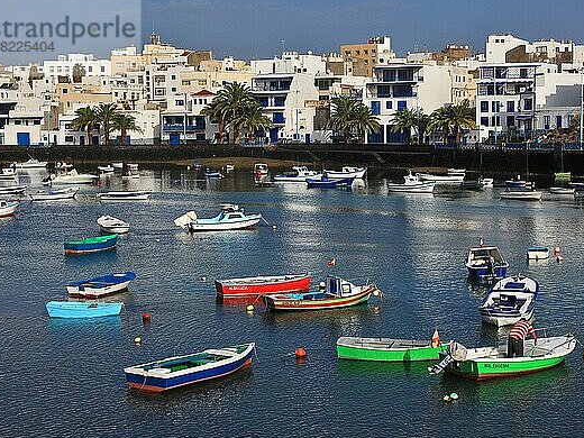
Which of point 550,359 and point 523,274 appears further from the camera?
point 523,274

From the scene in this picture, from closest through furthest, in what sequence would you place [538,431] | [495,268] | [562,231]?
[538,431], [495,268], [562,231]

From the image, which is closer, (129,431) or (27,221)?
(129,431)

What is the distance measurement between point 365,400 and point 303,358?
4.71m

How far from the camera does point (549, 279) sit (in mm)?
51396

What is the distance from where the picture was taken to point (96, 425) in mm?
30714

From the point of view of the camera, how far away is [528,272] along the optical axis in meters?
53.4

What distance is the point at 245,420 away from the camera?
3106cm

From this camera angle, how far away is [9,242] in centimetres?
6743

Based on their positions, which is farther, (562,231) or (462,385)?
(562,231)

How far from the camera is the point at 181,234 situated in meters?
70.1

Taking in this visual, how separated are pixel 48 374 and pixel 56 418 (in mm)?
4464

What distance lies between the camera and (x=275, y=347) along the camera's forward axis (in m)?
38.4

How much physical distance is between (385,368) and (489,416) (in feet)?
16.3

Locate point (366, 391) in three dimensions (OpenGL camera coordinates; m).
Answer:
(2.40, -5.55, -33.41)

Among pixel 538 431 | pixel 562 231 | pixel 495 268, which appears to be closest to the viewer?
pixel 538 431

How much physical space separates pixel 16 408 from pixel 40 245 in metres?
34.3

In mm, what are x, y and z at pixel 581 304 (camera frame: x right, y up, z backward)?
(12663, -3763, -45305)

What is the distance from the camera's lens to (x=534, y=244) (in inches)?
2493

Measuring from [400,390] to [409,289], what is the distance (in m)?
15.8

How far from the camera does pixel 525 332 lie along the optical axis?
115 ft

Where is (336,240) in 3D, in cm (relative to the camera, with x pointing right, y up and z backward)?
(282, -139, -6609)

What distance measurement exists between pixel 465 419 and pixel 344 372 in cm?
549
